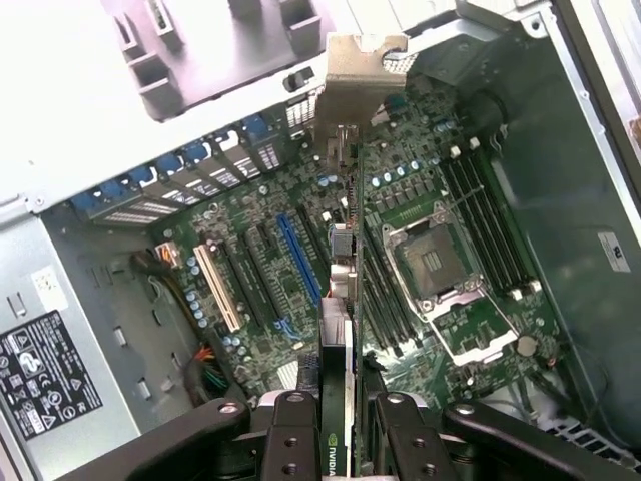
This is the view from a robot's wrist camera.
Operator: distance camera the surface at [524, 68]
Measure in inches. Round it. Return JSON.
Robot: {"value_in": 11}
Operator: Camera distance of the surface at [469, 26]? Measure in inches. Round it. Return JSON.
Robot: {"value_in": 10}
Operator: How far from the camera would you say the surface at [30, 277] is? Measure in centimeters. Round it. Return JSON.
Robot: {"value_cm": 23}
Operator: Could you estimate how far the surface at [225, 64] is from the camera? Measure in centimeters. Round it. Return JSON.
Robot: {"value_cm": 39}
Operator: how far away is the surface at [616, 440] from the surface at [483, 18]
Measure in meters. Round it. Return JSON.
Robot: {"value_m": 0.40}
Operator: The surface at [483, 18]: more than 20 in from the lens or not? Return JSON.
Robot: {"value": false}
